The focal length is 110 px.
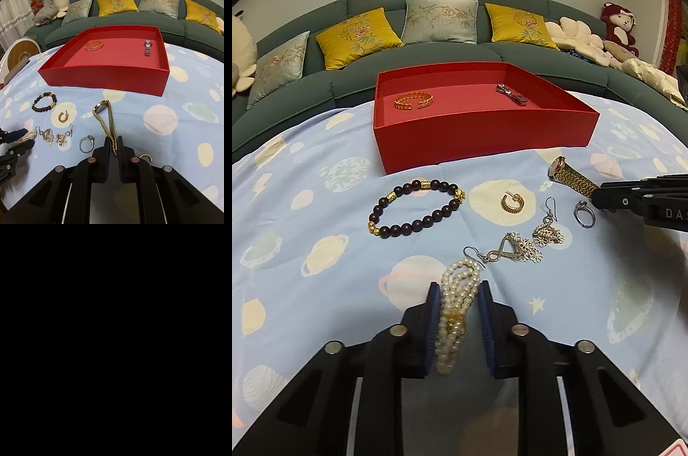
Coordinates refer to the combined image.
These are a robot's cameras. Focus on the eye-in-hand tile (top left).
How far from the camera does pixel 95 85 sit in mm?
170

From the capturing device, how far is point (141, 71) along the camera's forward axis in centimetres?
12.1

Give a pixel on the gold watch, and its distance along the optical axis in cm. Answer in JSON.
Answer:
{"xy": [106, 119], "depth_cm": 14.4}

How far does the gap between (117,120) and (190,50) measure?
0.312 meters

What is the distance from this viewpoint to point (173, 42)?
585 mm

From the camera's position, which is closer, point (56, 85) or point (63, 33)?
point (56, 85)

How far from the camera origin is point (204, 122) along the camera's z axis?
0.112m

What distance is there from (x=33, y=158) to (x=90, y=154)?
107 mm

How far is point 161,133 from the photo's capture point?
0.120m

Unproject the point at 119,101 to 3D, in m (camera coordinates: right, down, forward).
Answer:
(0.010, -0.015, 0.155)

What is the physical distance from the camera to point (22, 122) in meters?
0.173

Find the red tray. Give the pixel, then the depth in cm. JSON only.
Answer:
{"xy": [106, 77], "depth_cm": 14.8}

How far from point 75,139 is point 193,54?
1.151 ft

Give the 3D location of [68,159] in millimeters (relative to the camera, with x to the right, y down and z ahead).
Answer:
(-57, 63, 122)

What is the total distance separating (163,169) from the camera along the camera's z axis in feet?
0.197

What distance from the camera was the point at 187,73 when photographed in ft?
0.542

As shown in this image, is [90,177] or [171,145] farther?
[171,145]

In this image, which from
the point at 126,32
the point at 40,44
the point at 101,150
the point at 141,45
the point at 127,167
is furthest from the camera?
the point at 40,44

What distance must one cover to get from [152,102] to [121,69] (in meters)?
0.065
